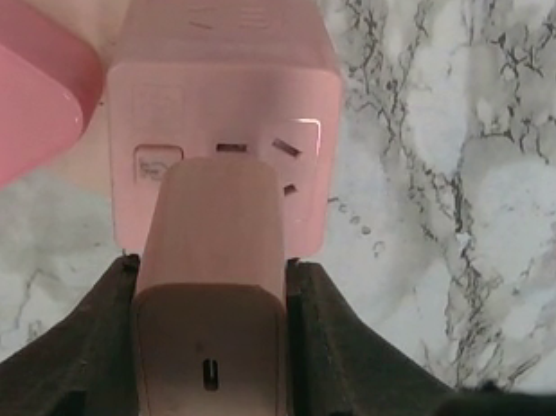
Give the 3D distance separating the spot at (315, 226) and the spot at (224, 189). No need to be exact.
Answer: approx. 6cm
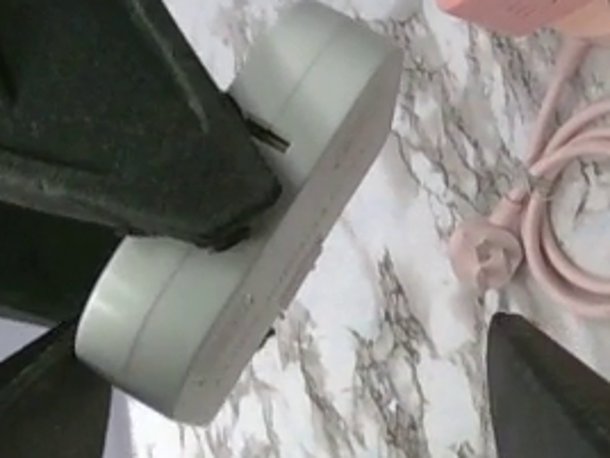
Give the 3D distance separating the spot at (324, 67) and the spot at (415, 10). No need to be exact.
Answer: approx. 43cm
